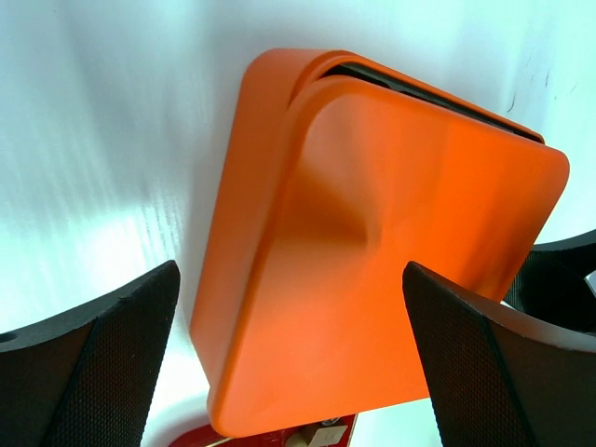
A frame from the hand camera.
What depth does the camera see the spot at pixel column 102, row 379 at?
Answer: Approx. 89 mm.
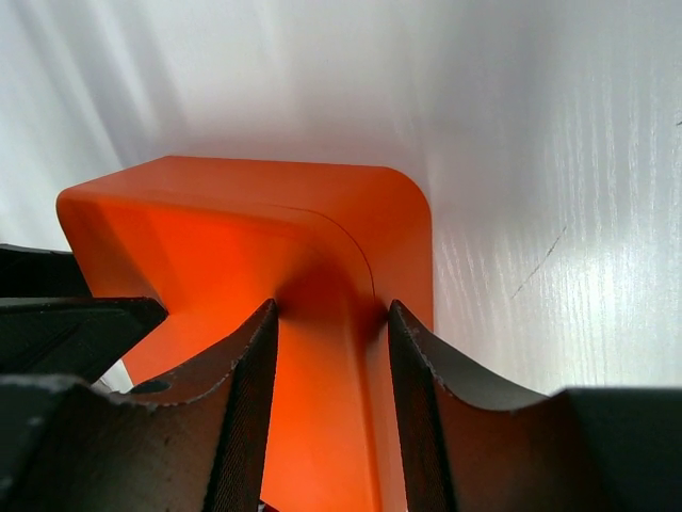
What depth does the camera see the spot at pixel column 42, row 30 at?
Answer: Approx. 252 mm.
